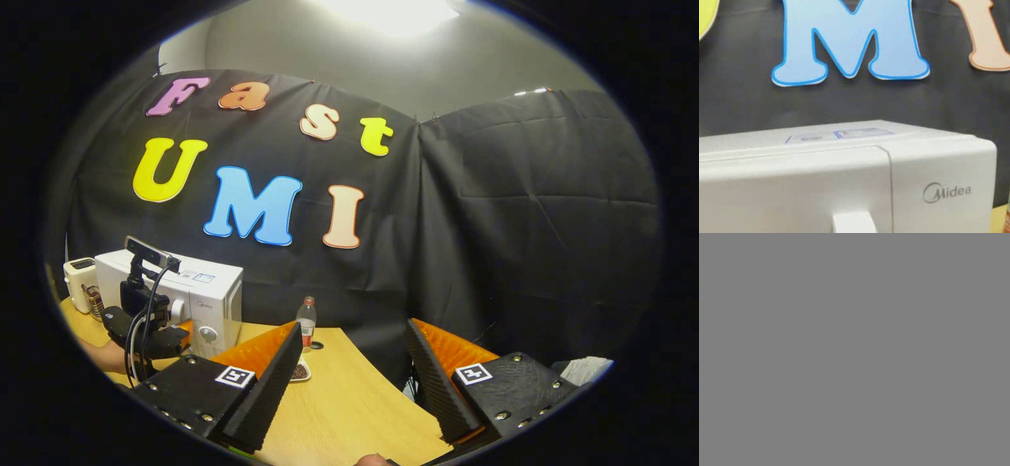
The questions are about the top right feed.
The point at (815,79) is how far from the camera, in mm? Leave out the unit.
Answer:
539
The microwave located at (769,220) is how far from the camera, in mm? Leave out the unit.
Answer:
125
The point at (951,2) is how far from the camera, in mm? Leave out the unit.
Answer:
642
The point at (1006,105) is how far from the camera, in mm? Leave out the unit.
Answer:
635
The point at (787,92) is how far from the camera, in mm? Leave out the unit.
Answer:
526
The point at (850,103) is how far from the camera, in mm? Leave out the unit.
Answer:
556
